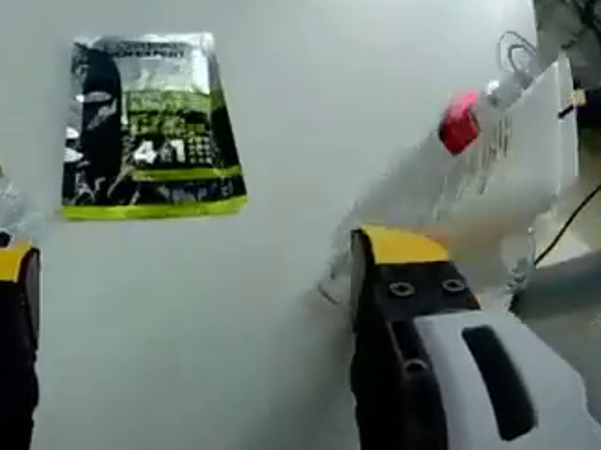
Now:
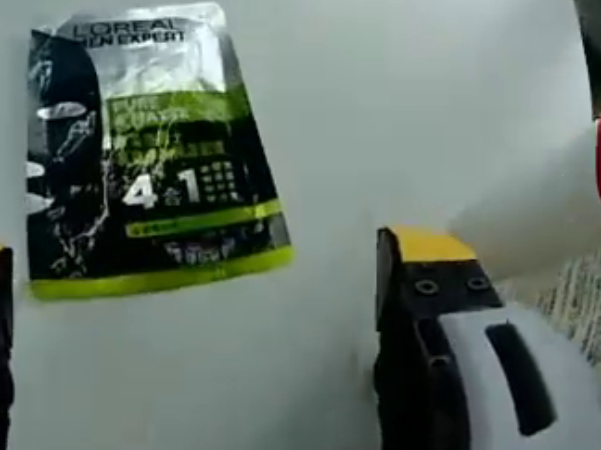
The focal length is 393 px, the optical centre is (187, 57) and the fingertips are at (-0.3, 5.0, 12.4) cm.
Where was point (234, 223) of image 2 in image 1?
[207, 178]
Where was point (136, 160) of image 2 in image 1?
[143, 131]
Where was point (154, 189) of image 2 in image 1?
[154, 150]
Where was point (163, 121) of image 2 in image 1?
[164, 108]
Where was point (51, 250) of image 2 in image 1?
[79, 188]
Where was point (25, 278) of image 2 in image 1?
[58, 206]
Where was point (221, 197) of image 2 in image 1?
[199, 160]
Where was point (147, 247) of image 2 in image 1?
[147, 190]
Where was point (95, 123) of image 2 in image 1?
[117, 106]
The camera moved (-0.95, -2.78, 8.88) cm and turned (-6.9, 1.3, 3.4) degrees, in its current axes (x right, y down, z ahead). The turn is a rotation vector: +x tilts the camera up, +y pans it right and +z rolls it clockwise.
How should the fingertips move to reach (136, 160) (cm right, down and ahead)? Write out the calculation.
Same point in image 1: (143, 131)
Lens distortion: small
Without the rotation = (143, 131) rotated by (6.9, -1.3, -3.4) degrees = (138, 86)
Disparity in y = 86 - 160 = -74 px
Pixels from centre = 86 - 57 = 29 px
Depth = (focal length * move down - pixels from centre * move ahead) / disparity = (393 * (-2.78) - 29 * 8.88) / (-74) = (-1092.54 - 257.52) / (-74) = -1350.06 / (-74) = 18.2 cm
Right of the camera = (x - centre x) * depth / focal length = (136 - 187) * 18.2 / 393 = -2.4 cm
Down from the camera = (y - centre y) * depth / focal length = (160 - 57) * 18.2 / 393 = 4.8 cm
From the fingertips = (right, down, depth) - fingertips = (-2.4, 4.8, 18.2) - (-0.3, 5.0, 12.4) = (-2.1, -0.2, 5.8) cm
Between the fingers? no
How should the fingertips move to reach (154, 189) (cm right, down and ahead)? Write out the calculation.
Same point in image 1: (154, 150)
Lens distortion: small
Without the rotation = (154, 150) rotated by (6.9, -1.3, -3.4) degrees = (150, 103)
Disparity in y = 103 - 189 = -86 px
Pixels from centre = 103 - 57 = 46 px
Depth = (focal length * move down - pixels from centre * move ahead) / disparity = (393 * (-2.78) - 46 * 8.88) / (-86) = (-1092.54 - 408.48) / (-86) = -1501.02 / (-86) = 17.5 cm
Right of the camera ~ -1.5 cm
Down from the camera ~ 6.1 cm
From the fingertips = (right, down, depth) - fingertips = (-1.5, 6.1, 17.5) - (-0.3, 5.0, 12.4) = (-1.2, 1.1, 5.1) cm
Between the fingers? no
